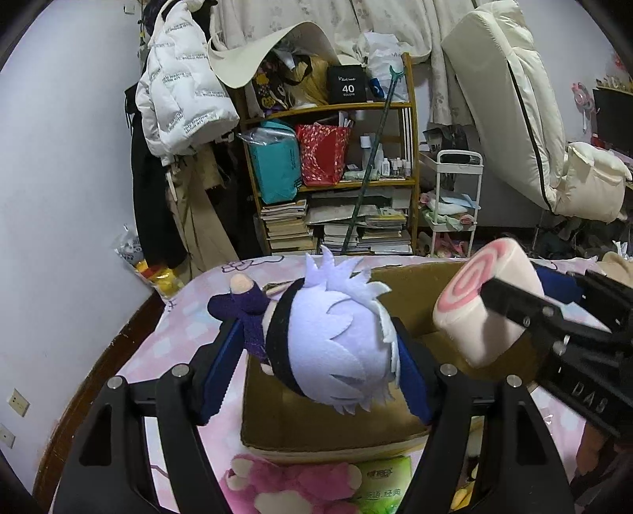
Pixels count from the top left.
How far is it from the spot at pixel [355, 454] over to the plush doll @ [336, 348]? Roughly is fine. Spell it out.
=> Nine centimetres
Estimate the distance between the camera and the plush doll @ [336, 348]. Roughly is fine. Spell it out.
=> Eight centimetres
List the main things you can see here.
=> Black grippers, a plush doll, a pink and white swirled object, an open box, a pink plush toy, a green packet, a full shelf, a white cart, a white puffer jacket and a cream padded chair.
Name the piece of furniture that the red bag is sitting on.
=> The wooden shelf
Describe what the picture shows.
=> Black robotic grippers hold a lavender-haired plush doll over an open box on a table in a cluttered room, while another gripper at the right is by a pink and white swirled soft object.
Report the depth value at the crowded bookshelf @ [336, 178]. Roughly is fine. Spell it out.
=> Ninety-five centimetres
